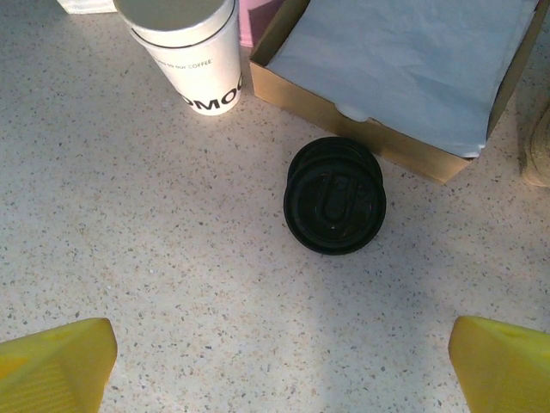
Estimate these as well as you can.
Input: I'm wondering whether the round black plastic lid is less wide than 70 millimeters.
Output: no
Input: Can you tell how far the round black plastic lid is from the camera, in millimeters? No need to be exact.
Output: 290
